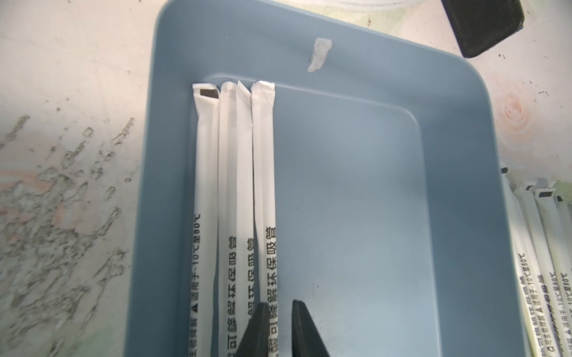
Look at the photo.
Q: Which way is the storage box @ x=458, y=160 from the hand, and how far along each of the hand's axes?
A: 12.1 cm to the right, 4.4 cm up, 6.7 cm forward
